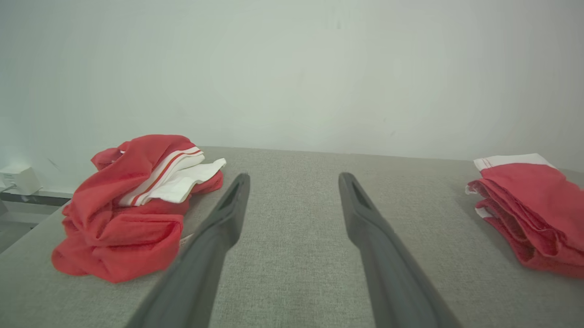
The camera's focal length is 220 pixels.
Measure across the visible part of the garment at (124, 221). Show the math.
Actual span ~ 20.4 cm
Endpoints: (90, 273), (180, 136)
Span in the image = sqrt((180 - 90)**2 + (273 - 136)**2) = 164 px
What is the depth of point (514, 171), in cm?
27.0
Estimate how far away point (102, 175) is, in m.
0.205
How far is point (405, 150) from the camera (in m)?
0.630
